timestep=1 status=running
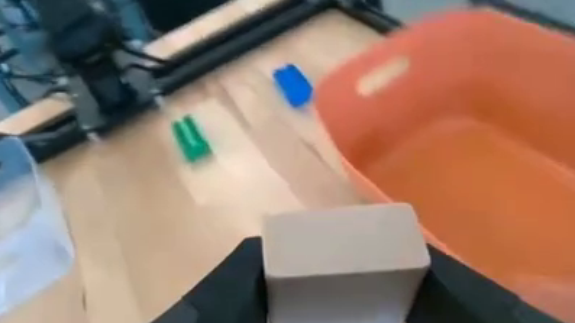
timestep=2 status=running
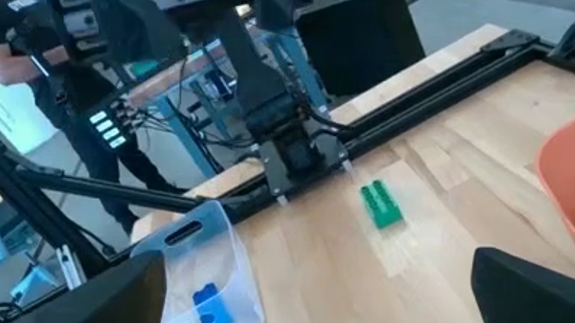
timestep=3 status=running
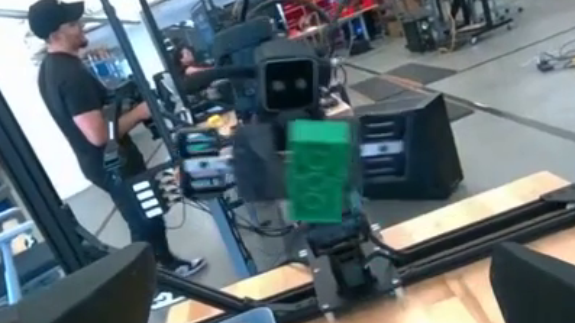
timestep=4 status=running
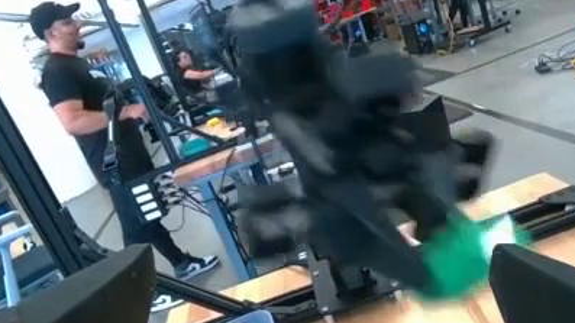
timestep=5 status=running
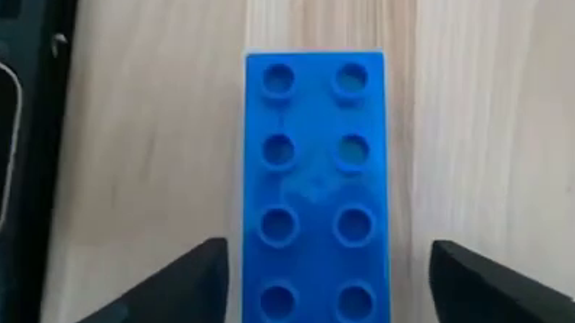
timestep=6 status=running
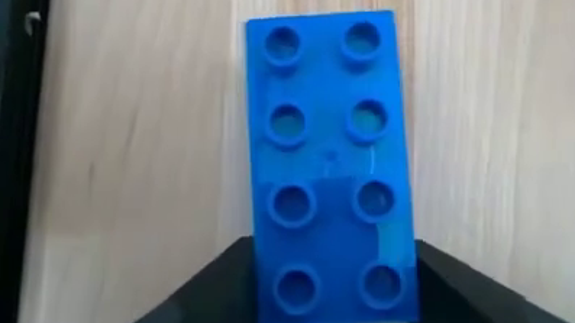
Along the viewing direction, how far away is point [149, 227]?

111 mm

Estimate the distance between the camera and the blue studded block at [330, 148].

94 mm

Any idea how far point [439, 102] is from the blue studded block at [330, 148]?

36 mm

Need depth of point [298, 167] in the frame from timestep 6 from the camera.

94 mm

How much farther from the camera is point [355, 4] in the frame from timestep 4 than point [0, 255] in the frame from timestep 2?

3128 mm

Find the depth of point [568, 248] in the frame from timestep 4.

635 mm

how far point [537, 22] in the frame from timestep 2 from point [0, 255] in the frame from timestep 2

2938 mm

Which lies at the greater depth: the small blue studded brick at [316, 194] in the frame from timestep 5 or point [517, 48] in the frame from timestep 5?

Point [517, 48] in the frame from timestep 5

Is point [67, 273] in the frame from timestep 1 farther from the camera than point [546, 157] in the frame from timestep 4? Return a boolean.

False

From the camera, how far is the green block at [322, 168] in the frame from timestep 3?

282 mm

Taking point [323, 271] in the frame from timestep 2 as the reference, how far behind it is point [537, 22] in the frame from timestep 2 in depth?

1945 mm

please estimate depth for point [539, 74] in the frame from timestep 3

3976 mm

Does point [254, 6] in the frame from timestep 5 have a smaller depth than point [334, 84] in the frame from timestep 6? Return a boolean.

False

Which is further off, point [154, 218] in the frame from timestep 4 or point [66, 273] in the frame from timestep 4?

Point [154, 218] in the frame from timestep 4

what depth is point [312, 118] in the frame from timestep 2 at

701 mm

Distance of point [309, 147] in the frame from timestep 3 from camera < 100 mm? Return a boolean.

False

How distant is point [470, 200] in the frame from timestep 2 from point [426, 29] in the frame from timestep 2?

2813 mm

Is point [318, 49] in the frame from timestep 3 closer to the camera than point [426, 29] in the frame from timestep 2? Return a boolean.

True

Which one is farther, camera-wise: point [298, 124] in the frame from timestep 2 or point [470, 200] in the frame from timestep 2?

Point [298, 124] in the frame from timestep 2

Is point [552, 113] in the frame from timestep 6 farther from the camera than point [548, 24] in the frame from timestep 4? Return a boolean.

False

